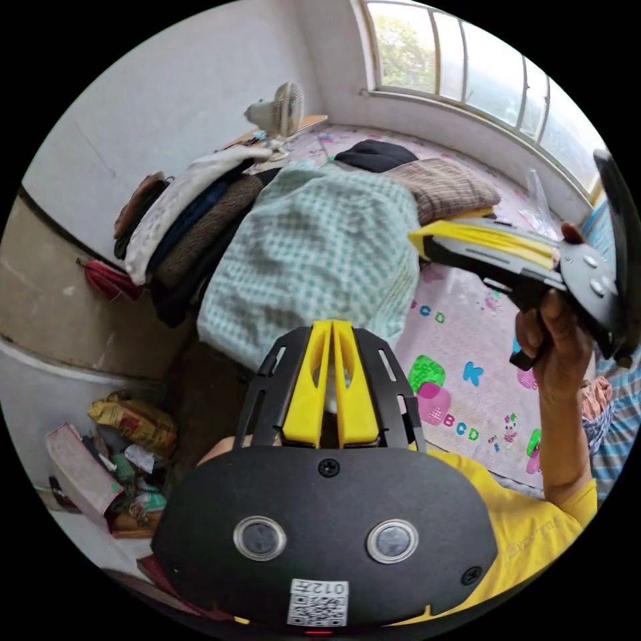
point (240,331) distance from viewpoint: 0.222 metres
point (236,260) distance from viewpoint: 0.242 metres
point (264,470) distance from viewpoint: 0.045 metres
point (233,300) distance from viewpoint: 0.227 metres
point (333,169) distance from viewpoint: 0.247 metres
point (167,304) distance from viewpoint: 0.325 metres
